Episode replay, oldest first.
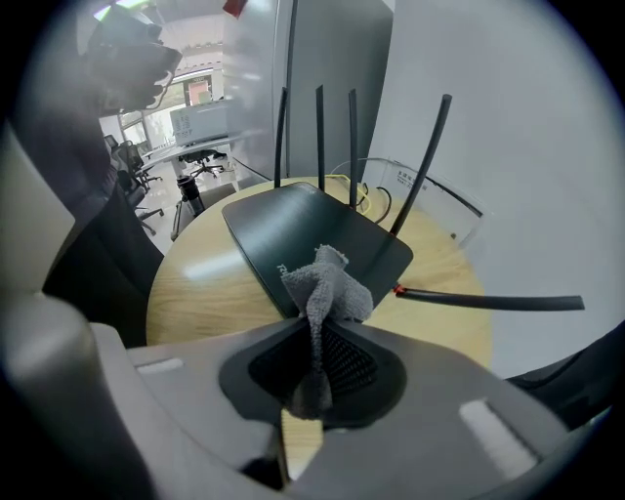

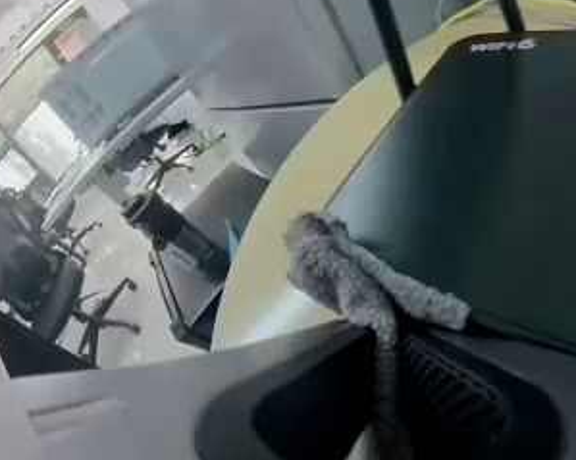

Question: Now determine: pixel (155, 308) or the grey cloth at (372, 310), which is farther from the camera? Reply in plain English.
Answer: Pixel (155, 308).

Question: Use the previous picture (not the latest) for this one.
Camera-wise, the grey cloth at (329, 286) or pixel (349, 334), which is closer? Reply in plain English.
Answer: It's pixel (349, 334).

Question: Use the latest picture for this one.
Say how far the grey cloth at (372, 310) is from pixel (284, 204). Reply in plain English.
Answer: That's roughly 13.4 cm.

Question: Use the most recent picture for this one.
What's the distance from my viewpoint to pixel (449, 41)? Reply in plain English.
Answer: 23.2 cm from the camera.

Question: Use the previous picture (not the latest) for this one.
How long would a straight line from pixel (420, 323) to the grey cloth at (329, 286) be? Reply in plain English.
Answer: That's roughly 14.7 cm.

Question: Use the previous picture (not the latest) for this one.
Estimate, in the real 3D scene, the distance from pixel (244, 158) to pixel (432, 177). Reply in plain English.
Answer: I'd say 70.7 cm.

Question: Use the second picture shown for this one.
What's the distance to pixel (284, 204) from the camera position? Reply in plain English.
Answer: The camera is 22.3 cm from pixel (284, 204).

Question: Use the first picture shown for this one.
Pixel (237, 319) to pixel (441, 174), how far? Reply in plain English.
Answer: Around 52.0 cm.

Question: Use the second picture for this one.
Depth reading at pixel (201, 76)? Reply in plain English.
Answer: Pixel (201, 76) sits about 58.1 cm away.

